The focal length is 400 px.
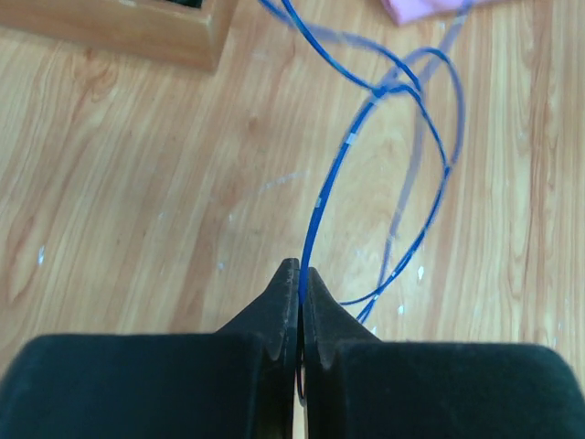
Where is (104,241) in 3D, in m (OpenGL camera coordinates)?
(-0.106, -0.013, -0.225)

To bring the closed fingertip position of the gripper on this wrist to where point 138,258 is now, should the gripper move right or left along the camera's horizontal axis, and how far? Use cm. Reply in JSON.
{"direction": "left", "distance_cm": 9.0}

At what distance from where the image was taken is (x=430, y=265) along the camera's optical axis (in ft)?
0.793

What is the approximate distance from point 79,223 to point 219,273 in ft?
0.279

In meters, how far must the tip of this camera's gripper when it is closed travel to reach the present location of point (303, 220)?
0.094

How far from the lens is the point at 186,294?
22.2 cm

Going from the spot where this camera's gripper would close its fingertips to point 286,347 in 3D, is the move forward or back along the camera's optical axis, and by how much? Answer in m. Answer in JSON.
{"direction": "back", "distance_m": 0.076}

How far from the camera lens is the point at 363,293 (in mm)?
233

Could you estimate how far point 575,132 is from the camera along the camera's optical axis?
0.921 ft

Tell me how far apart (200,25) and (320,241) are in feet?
0.458

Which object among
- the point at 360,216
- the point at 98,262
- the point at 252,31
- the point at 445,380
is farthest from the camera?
the point at 252,31

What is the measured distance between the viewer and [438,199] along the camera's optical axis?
0.834 feet

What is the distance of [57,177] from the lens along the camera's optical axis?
0.233m

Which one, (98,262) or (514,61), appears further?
(514,61)

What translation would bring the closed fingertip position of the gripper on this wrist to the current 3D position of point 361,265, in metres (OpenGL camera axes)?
(0.038, -0.008, -0.088)

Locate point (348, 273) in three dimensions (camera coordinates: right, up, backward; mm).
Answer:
(34, -32, -235)

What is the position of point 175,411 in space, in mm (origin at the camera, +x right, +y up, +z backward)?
(-9, -15, -31)

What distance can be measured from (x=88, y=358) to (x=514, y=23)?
36.9 centimetres

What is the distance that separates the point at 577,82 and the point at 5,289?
1.331 ft

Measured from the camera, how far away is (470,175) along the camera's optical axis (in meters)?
0.262

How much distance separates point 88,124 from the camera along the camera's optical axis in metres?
0.243

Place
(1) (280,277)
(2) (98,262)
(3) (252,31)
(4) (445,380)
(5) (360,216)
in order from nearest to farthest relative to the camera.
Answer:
1. (4) (445,380)
2. (1) (280,277)
3. (2) (98,262)
4. (5) (360,216)
5. (3) (252,31)

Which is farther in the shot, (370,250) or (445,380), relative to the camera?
(370,250)

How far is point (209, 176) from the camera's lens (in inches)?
9.56

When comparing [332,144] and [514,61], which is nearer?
[332,144]

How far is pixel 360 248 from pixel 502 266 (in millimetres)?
93

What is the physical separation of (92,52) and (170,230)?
0.429 feet
